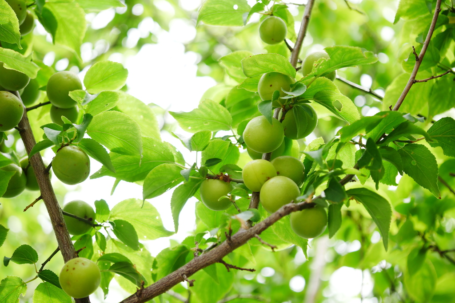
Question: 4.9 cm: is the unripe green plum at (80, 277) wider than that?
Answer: no

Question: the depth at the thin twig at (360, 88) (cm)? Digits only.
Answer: 58.6

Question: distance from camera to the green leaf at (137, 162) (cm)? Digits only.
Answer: 45.1

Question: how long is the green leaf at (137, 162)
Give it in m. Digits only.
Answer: 0.079

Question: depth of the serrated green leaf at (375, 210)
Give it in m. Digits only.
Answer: 0.386

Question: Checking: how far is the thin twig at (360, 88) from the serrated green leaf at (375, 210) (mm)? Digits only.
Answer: 235

